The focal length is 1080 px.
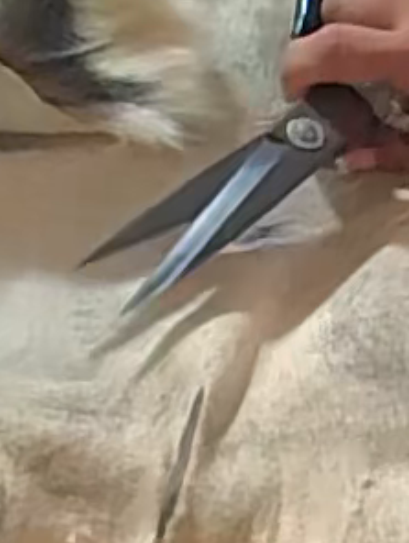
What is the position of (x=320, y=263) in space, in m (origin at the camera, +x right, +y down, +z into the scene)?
(0.040, -0.003, 0.381)

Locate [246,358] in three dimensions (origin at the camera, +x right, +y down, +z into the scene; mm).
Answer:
(13, 27, 348)

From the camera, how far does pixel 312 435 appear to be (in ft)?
1.071

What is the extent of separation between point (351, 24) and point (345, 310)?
0.100 meters

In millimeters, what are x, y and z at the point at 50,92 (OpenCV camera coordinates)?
(-53, -61, 368)

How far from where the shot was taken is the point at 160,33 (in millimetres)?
395

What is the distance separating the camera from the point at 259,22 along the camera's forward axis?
0.426 m

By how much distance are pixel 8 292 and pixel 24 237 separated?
0.020 meters

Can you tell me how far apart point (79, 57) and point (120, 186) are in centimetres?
5.8

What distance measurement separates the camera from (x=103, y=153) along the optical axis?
0.374 meters

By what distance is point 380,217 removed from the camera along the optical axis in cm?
39.2

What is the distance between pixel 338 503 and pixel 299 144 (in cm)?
12.7

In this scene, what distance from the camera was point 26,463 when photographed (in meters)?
0.316

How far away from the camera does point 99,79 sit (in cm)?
39.0

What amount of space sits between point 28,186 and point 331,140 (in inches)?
4.17

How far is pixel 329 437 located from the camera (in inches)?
12.81

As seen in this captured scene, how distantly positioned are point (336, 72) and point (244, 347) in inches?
4.02

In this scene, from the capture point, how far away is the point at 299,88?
388mm
